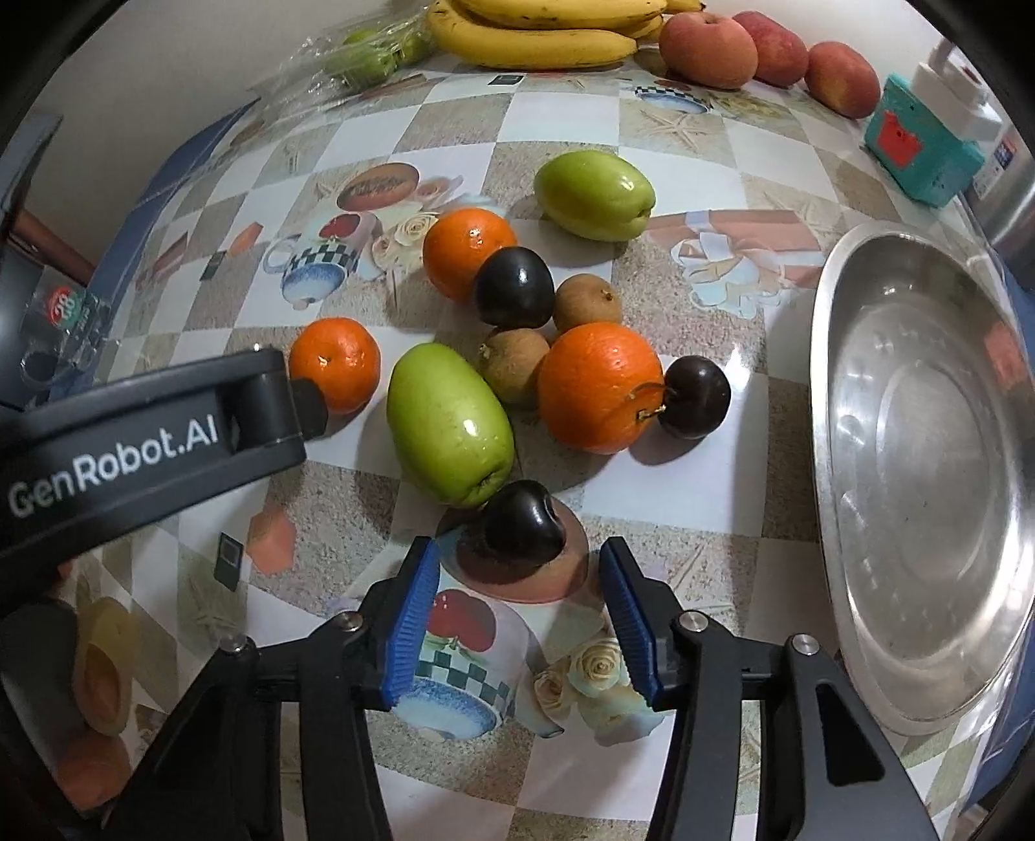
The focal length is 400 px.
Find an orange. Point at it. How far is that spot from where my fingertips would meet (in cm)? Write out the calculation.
Where the fingertips would meet: pixel (518, 554), depth ≈ 12.9 cm
Orange: pixel (601, 378), depth ≈ 10.5 cm
Forward = object depth − fingertip depth = 10.5 − 12.9 = -2.4 cm
Right of the fingertips ≈ 2.2 cm
Down from the fingertips ≈ -5.5 cm
Total distance = √(forward² + right² + down²) = √((-2.4)² + 2.2² + (-5.5)²) = 6.4 cm
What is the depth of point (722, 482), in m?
0.128
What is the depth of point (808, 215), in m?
0.142
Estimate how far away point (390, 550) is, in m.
0.140
